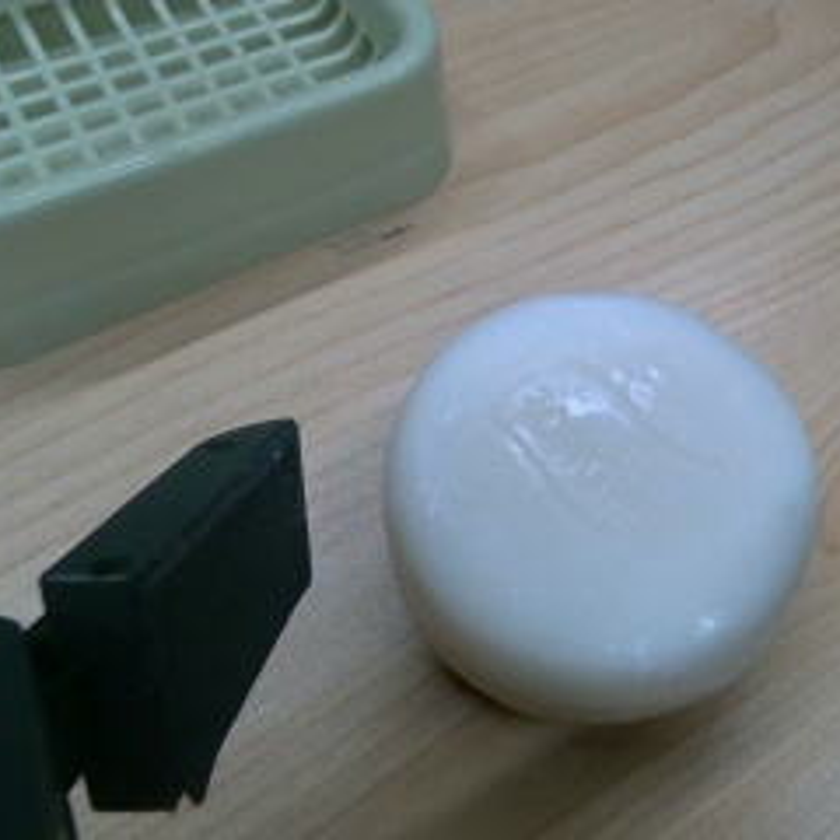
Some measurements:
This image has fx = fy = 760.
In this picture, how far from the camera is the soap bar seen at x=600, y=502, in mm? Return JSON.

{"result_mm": 104}

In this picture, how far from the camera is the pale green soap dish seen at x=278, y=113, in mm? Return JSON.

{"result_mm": 142}

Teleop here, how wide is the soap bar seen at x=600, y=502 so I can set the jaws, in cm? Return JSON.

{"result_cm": 6.1}

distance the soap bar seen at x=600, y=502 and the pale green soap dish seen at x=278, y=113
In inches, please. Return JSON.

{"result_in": 3.8}

